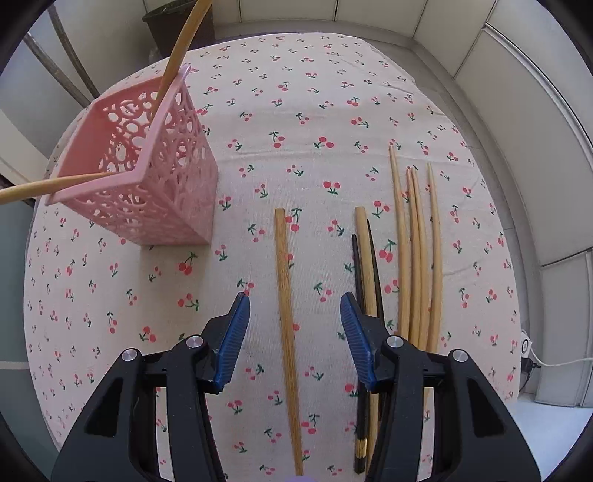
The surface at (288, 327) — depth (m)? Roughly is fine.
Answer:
roughly 0.15 m
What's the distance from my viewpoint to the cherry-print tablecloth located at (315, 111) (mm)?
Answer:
roughly 195 mm
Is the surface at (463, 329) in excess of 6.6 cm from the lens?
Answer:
yep
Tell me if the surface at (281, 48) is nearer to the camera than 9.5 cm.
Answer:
nope
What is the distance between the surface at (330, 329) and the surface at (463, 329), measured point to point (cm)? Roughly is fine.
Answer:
roughly 12 cm
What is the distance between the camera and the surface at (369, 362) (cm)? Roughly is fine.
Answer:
roughly 7 cm
